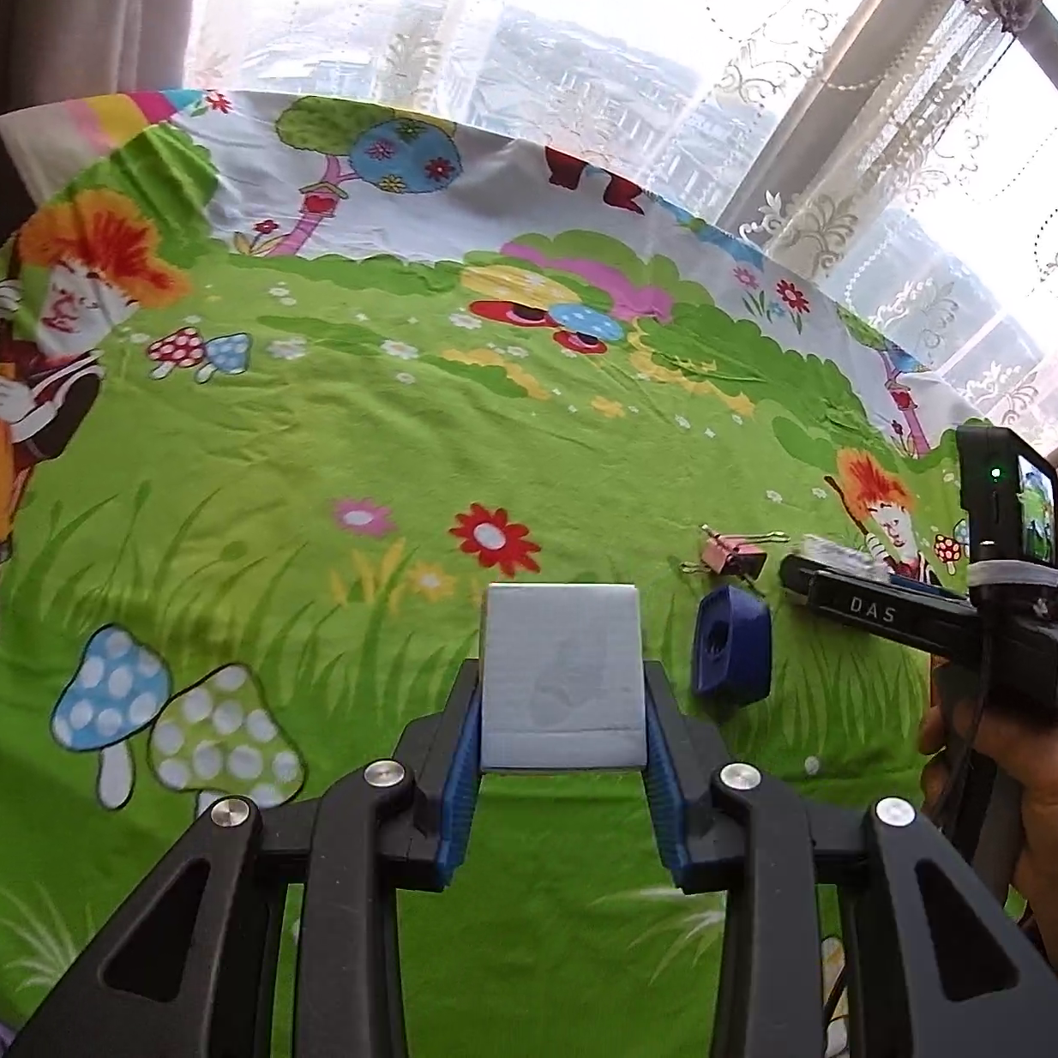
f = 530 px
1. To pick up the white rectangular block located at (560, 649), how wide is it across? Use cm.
The white rectangular block located at (560, 649): about 3.3 centimetres.
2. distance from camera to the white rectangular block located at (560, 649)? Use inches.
That's 4.3 inches.
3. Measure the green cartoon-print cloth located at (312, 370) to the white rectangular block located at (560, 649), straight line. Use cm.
Around 21.2 centimetres, point to point.
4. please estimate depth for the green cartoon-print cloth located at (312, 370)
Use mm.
Roughly 240 millimetres.
